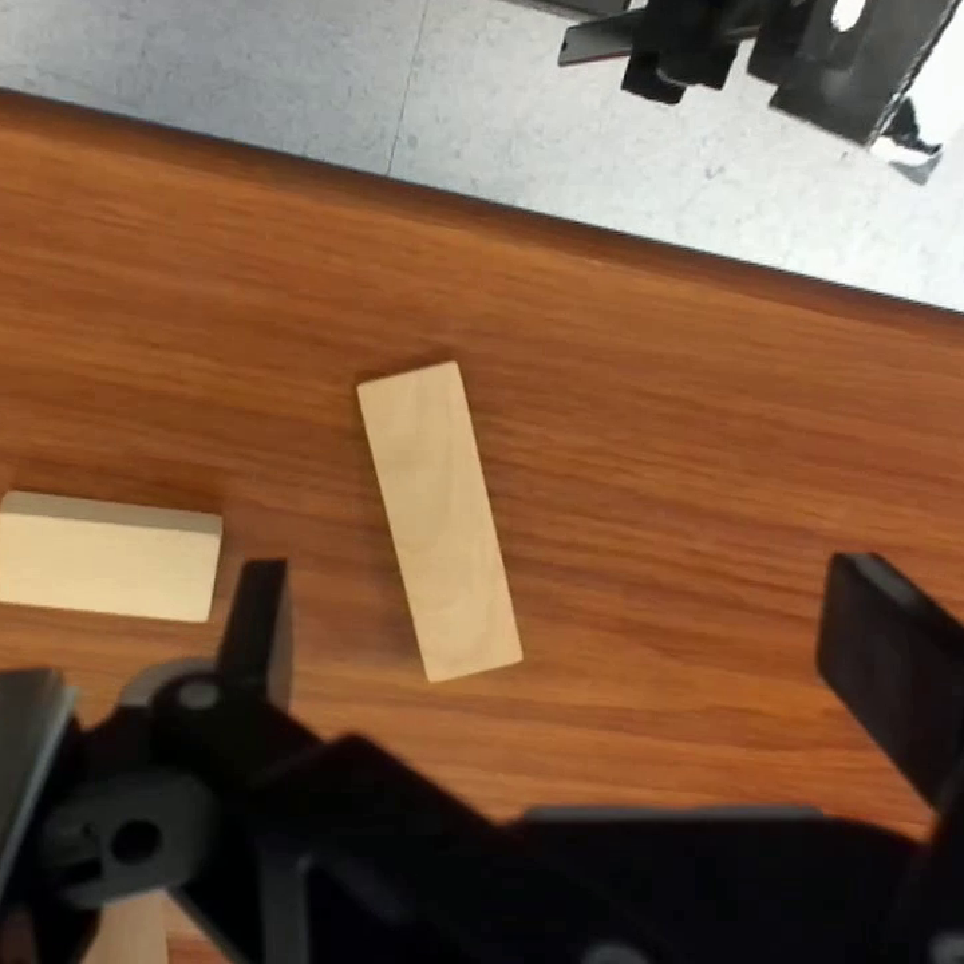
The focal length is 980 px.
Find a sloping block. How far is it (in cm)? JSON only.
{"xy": [94, 557], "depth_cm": 27.2}
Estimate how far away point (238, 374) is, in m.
0.27
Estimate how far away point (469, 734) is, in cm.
32.4
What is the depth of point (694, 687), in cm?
32.5
